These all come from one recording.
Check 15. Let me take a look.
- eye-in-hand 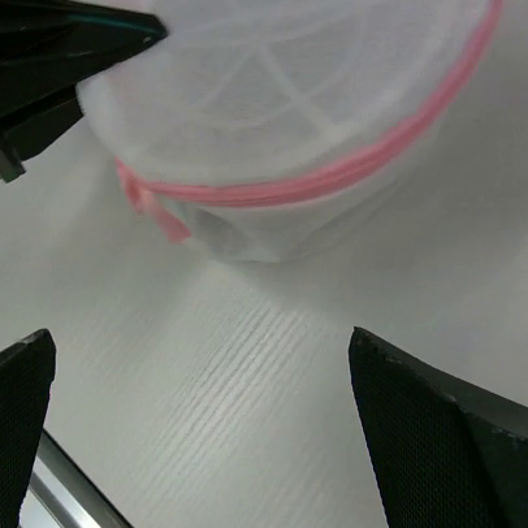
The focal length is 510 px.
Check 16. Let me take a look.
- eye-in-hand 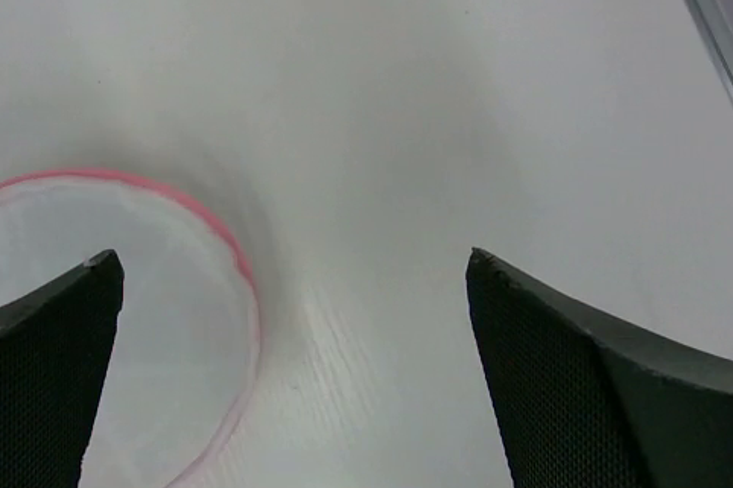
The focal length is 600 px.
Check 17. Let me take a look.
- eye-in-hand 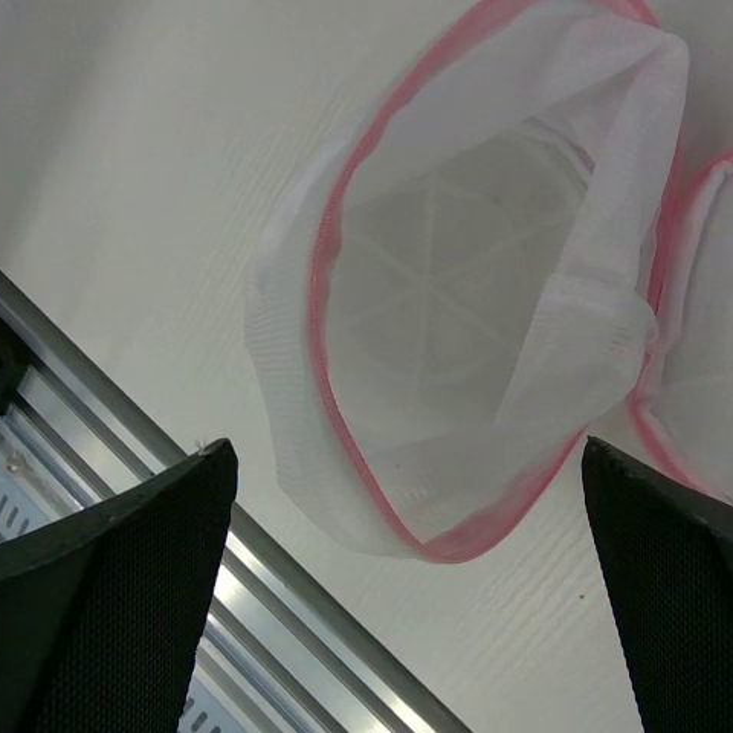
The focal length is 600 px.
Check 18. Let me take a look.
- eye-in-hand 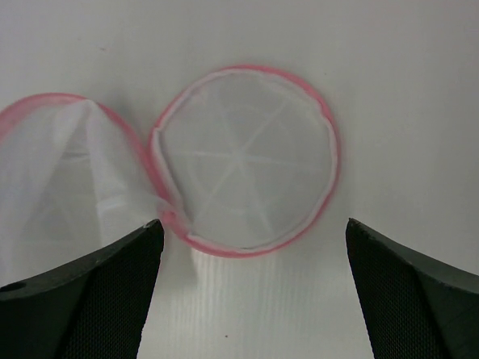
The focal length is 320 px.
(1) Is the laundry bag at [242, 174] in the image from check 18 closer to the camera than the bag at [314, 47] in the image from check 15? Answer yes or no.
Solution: No.
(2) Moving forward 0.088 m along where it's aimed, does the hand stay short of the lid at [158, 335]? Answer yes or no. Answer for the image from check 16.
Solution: No.
